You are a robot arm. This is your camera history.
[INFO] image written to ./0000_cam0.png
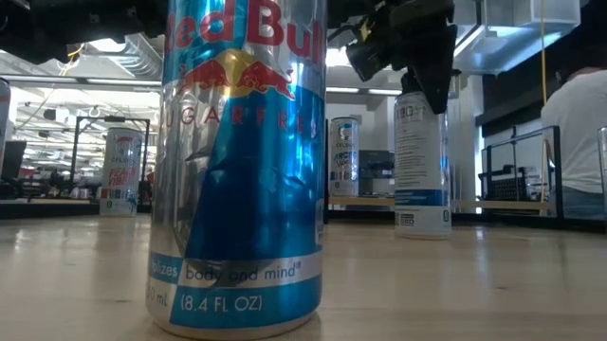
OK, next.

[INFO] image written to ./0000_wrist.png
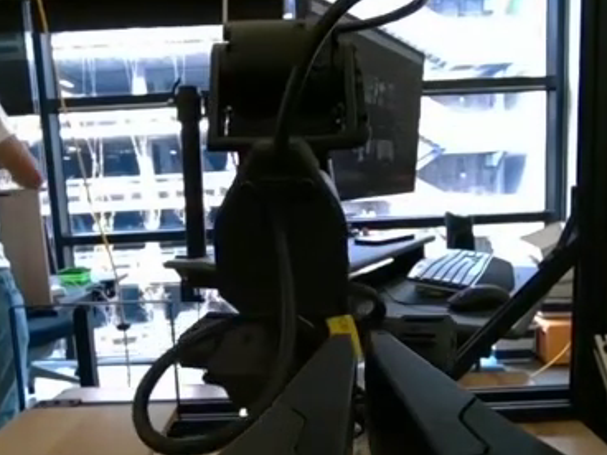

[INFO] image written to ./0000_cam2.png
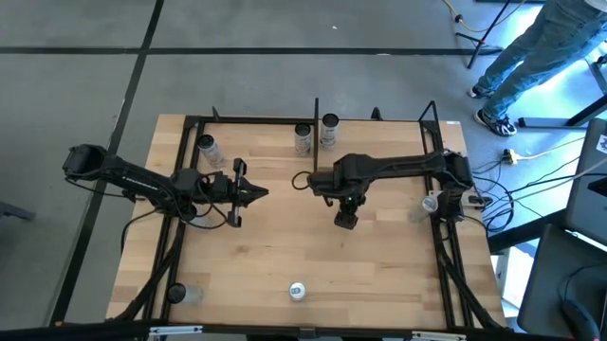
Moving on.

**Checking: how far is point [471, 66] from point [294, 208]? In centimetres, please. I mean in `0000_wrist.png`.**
I get 343 cm.

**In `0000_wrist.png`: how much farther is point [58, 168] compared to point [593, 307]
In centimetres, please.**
It's 248 cm deeper.

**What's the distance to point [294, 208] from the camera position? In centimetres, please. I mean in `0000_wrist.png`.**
Roughly 23 cm.

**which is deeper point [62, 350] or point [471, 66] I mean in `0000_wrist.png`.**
The more distant is point [471, 66].

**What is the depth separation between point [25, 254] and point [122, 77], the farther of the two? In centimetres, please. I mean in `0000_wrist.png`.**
Looks like 141 cm.

